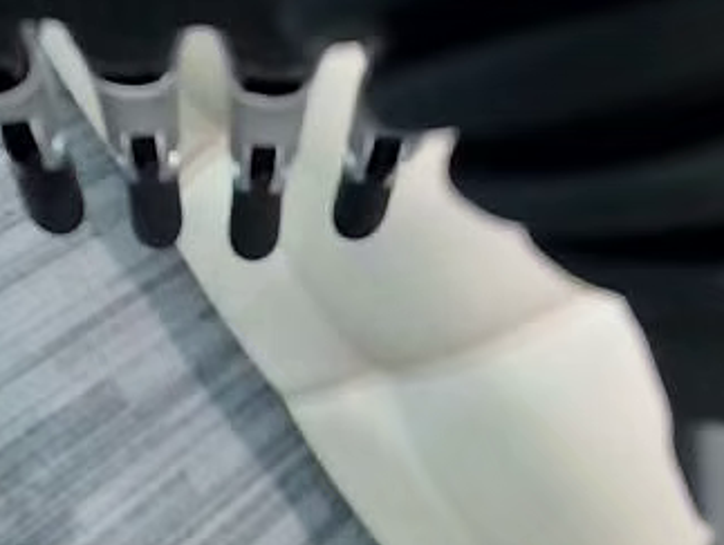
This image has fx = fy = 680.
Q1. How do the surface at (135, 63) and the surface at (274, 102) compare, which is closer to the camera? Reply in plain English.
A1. Measured from the camera, the closer of the surface at (135, 63) and the surface at (274, 102) is the surface at (135, 63).

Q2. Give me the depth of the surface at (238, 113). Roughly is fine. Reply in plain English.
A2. The surface at (238, 113) is at a depth of 0.18 metres.

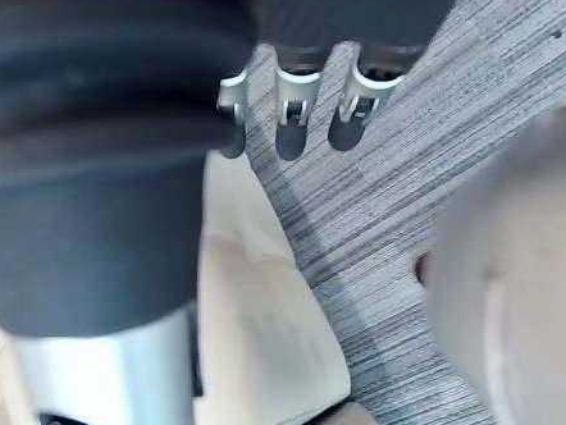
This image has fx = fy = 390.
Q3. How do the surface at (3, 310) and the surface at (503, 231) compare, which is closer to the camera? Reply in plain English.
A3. Measured from the camera, the closer of the surface at (3, 310) and the surface at (503, 231) is the surface at (3, 310).

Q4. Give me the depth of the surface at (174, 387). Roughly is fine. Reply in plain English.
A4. The surface at (174, 387) is at a depth of 0.06 metres.

